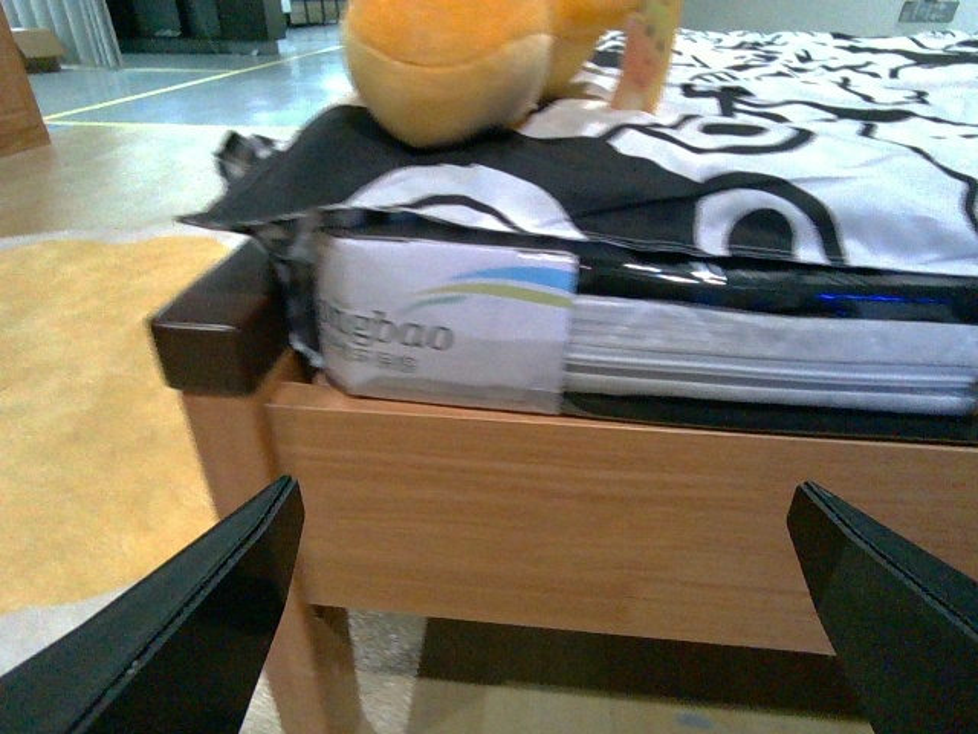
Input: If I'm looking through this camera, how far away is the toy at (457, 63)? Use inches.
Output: Maybe 10.2 in.
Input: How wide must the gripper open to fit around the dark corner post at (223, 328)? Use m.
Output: About 0.062 m across.
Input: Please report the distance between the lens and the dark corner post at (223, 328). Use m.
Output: 0.251 m or so.
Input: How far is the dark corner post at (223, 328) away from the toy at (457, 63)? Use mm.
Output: Around 149 mm.
